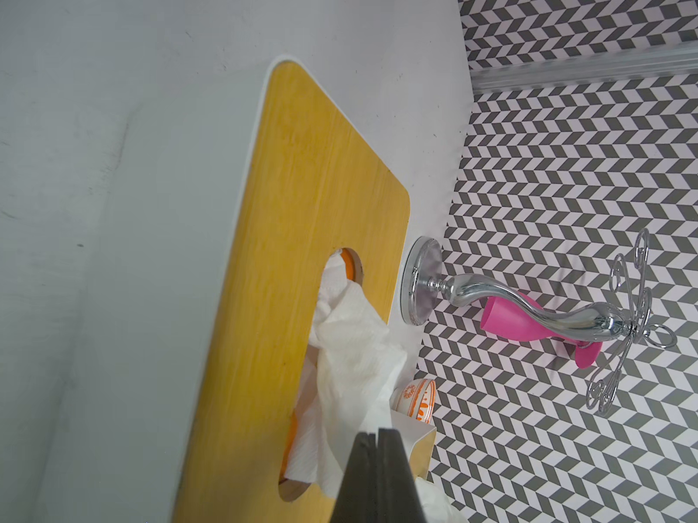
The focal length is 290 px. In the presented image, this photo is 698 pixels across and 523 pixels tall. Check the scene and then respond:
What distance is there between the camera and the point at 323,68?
0.266 m

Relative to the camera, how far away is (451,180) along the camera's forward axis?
2.061ft

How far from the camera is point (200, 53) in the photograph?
0.177 meters

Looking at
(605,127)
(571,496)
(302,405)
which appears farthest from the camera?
(605,127)

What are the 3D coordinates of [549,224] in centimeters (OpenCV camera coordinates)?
(36.8, -6.4, 52.6)

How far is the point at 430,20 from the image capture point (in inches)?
17.98

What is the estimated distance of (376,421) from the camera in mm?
96

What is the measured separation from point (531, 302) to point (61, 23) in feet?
1.725

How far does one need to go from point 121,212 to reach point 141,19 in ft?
0.306

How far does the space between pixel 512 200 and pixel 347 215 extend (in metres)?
0.542

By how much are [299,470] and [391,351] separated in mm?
68

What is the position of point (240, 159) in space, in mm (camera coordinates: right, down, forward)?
(-32, -29, 90)

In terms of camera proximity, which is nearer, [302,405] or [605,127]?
[302,405]

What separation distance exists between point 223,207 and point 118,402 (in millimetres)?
81

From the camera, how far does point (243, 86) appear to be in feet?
0.315

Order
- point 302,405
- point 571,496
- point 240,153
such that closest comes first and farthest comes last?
point 240,153 → point 302,405 → point 571,496

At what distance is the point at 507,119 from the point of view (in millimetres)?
594

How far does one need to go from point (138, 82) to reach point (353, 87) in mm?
210

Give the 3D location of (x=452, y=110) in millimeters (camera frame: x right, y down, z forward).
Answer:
(206, -277, 581)

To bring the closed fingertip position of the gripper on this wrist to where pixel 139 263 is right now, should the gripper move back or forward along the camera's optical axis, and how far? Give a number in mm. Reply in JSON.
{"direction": "forward", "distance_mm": 23}

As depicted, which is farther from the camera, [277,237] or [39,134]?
[39,134]

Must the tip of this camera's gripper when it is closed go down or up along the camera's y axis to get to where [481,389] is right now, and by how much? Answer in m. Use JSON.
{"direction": "down", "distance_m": 0.169}

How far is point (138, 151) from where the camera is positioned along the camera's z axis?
13.3 centimetres

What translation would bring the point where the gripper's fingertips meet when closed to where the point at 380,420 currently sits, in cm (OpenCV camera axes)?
(0.7, -0.4, 0.4)

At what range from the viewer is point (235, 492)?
9.9 cm

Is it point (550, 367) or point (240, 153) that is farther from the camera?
point (550, 367)

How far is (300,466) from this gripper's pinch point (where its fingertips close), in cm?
5.2
